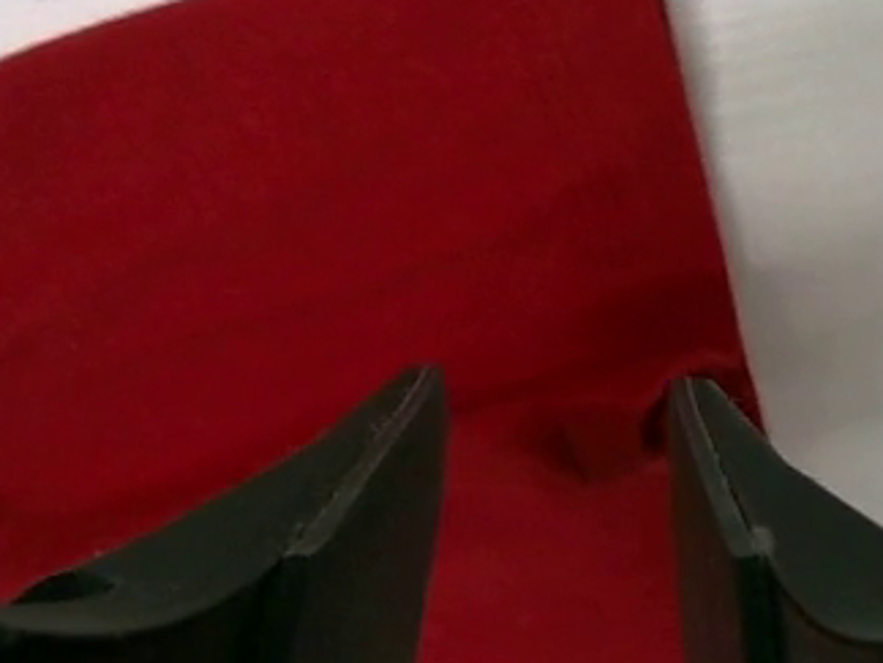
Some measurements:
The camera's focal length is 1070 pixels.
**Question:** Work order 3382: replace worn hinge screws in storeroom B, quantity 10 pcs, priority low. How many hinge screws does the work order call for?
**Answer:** 10 pcs

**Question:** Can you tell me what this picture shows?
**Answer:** A close view from a gripper with two dark fingers over a red cloth lying on a pale surface.

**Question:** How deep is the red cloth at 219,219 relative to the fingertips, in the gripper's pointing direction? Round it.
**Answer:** The red cloth at 219,219 is 2 in ahead.

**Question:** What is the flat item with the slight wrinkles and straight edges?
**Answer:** It looks like a piece of fabric.

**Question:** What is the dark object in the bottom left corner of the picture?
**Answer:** It is one of the gripper's fingers.

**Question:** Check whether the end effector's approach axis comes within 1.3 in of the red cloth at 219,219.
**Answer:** No.

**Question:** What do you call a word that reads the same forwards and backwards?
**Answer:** A palindrome

